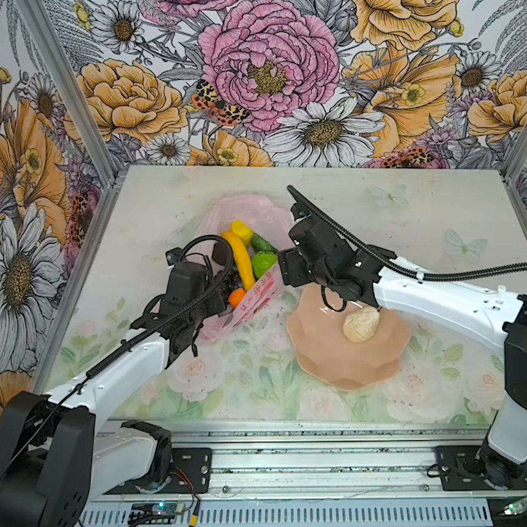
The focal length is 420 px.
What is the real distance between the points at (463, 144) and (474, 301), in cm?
81.5
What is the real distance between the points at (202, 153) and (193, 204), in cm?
16.2
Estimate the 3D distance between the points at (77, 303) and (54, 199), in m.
0.251
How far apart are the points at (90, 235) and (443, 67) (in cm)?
102.4
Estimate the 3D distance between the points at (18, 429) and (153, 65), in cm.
82.4
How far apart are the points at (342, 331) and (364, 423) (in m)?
0.179
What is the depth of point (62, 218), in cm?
104.0
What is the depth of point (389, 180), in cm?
126.1
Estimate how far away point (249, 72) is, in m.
1.034
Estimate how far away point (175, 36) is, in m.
0.962
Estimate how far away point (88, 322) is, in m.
0.944
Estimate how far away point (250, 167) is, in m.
1.263
